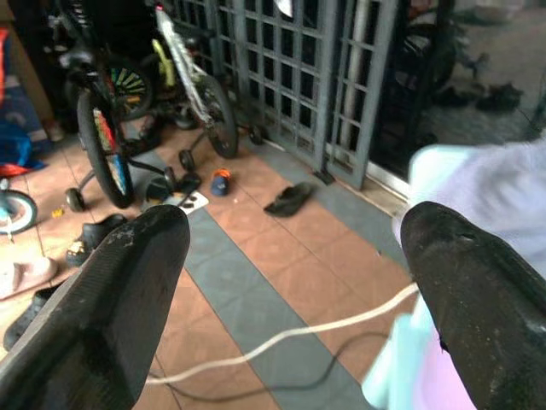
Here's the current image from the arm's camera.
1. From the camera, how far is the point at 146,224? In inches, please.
approx. 3.1 inches
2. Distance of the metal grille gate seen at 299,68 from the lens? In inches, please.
approx. 52.7 inches
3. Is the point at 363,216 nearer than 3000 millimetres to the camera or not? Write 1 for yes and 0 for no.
1
